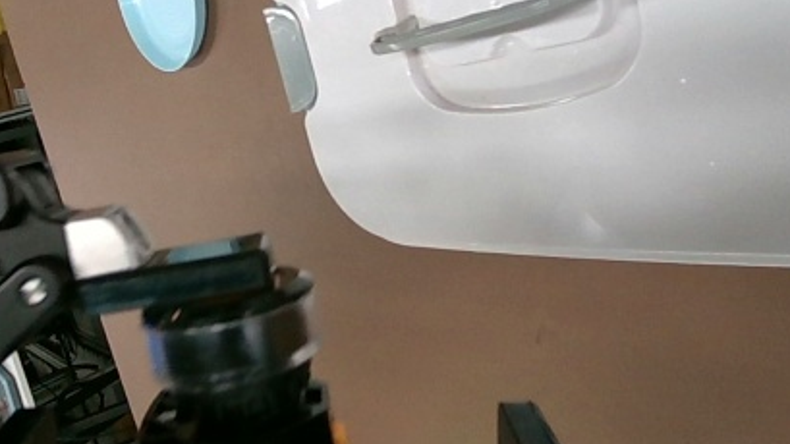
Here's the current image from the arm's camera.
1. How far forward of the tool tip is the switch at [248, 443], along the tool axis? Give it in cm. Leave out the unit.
1.8
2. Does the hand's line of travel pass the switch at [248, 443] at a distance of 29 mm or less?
yep
